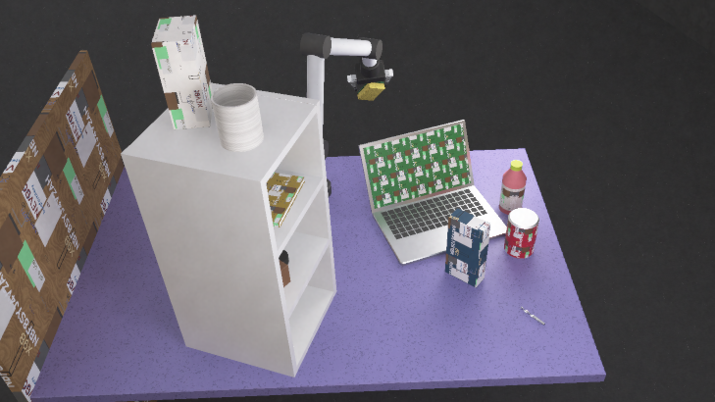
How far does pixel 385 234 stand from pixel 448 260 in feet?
0.656

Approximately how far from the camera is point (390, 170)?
1.766m

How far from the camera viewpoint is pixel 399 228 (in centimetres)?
172.4

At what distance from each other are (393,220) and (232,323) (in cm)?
56.6

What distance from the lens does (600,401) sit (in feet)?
7.037

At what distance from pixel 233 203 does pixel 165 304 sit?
0.581 metres

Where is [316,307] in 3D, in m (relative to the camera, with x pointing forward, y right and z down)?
(1.531, -0.095, 0.247)

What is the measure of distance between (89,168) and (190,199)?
0.739 m

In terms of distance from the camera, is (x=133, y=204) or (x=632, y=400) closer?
(x=133, y=204)

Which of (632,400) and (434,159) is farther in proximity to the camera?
(632,400)

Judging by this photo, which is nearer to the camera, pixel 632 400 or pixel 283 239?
pixel 283 239

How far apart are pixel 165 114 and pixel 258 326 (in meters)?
0.454

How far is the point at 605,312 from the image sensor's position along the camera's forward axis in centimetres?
241.9

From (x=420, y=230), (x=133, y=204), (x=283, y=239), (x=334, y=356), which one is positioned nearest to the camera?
(x=283, y=239)

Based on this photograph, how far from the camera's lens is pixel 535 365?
1407mm

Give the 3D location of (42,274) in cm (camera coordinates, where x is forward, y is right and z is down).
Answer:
(147.3, -70.1, 16.3)

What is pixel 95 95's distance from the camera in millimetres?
1805

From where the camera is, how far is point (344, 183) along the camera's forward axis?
1894mm

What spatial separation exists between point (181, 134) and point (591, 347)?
967mm

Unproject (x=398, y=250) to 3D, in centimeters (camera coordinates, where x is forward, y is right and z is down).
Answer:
(166.6, 10.4, 12.5)

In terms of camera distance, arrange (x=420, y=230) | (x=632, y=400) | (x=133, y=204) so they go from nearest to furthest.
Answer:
(x=420, y=230) → (x=133, y=204) → (x=632, y=400)

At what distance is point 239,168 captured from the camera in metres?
1.087

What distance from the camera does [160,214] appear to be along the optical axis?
3.942 ft
